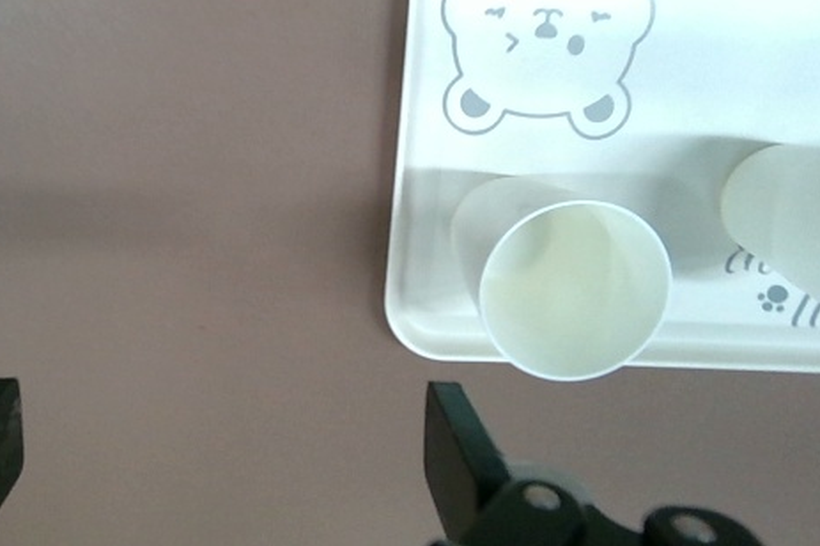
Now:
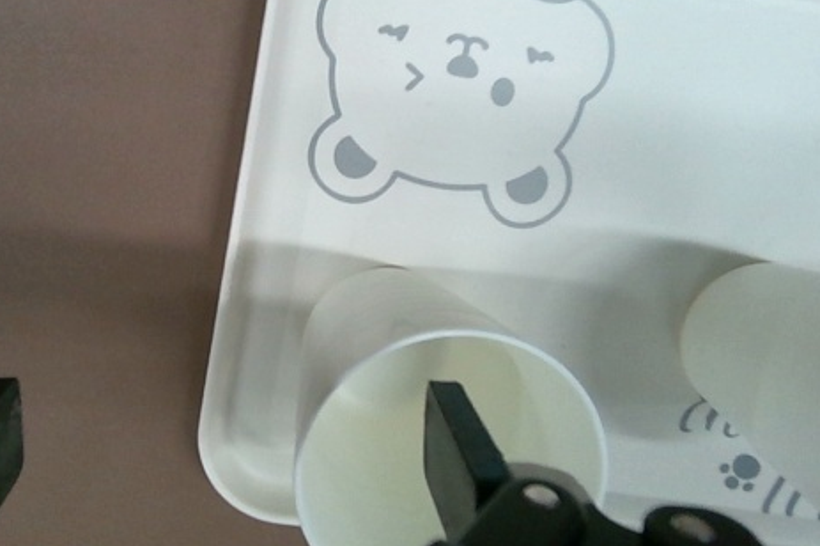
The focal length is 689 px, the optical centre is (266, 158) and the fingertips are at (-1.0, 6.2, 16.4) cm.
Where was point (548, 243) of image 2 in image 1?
[617, 148]
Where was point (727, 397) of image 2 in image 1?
[755, 240]
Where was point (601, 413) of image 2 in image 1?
[666, 266]
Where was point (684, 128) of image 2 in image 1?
[710, 55]
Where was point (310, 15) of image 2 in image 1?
[436, 8]
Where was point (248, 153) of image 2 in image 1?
[405, 110]
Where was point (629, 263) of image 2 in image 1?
[678, 155]
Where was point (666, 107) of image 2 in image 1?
[696, 41]
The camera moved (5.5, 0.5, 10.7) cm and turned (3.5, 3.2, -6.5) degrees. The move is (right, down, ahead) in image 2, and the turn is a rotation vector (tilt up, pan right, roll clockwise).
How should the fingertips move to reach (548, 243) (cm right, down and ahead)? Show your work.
Same point in image 1: (617, 148)
Lens distortion: small, but the shift is too small to rely on once the turn is undone
Estimated depth ~ 24.3 cm
Right of the camera = (x - centre x) * depth / focal length = (548 - 266) * 24.3 / 689 = 9.9 cm
Down from the camera = (y - centre y) * depth / focal length = (243 - 158) * 24.3 / 689 = 3.0 cm
From the fingertips = (right, down, depth) - fingertips = (9.9, 3.0, 24.3) - (-1.0, 6.2, 16.4) = (10.9, -3.2, 7.9) cm
Between the fingers? no
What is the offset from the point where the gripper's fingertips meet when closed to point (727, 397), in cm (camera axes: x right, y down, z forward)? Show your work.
Same point in image 1: (755, 240)
Lens distortion: small
Without the rotation = (755, 240) rotated by (-3.5, -3.2, 6.5) degrees = (690, 331)
Shift in y = 331 - 397 = -66 px
Pixels from centre = 331 - 158 = 173 px
Depth = (focal length * move down - pixels from centre * move ahead) / shift = (689 * 0.5 - 173 * 10.7) / (-66) = (344.5 - 1851.1) / (-66) = -1506.6 / (-66) = 22.8 cm
Right of the camera ~ 15.4 cm
Down from the camera ~ 8.1 cm
From the fingertips = (right, down, depth) - fingertips = (15.4, 8.1, 22.8) - (-1.0, 6.2, 16.4) = (16.4, 1.9, 6.4) cm
Between the fingers? no
